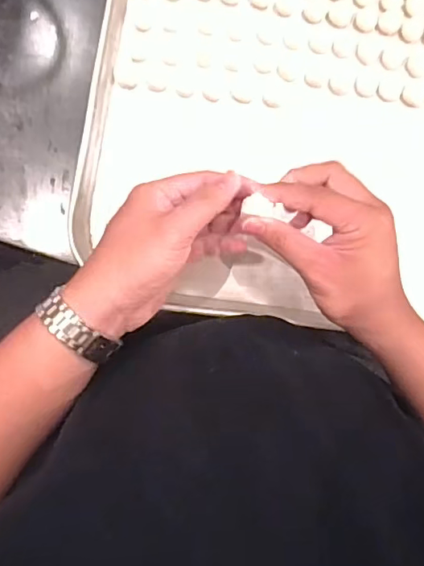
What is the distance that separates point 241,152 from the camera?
493 millimetres

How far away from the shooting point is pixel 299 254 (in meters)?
0.359

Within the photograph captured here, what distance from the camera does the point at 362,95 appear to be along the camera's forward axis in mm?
495

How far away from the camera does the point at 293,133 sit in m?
0.492

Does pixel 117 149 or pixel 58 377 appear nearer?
pixel 58 377

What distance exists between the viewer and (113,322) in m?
0.359

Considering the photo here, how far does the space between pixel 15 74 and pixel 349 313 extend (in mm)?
369

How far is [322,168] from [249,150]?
0.136 m

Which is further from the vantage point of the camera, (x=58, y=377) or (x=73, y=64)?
(x=73, y=64)

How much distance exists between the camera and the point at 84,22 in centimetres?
47.8

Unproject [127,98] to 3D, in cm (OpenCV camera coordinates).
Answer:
(-7.9, -17.4, 47.6)

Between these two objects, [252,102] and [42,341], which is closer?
[42,341]

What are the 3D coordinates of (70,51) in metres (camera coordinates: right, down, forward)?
(-0.133, -0.219, 0.479)

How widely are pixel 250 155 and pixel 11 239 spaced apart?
0.763 ft

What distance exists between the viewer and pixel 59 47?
1.572 ft

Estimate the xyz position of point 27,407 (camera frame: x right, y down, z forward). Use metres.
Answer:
(-0.113, 0.075, 0.340)

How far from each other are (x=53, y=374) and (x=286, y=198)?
0.193 m

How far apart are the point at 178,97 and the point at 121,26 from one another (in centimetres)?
8.2

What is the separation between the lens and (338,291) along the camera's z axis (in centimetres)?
35.8

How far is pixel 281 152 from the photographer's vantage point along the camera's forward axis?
19.39 inches

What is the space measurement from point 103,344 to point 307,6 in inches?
14.96
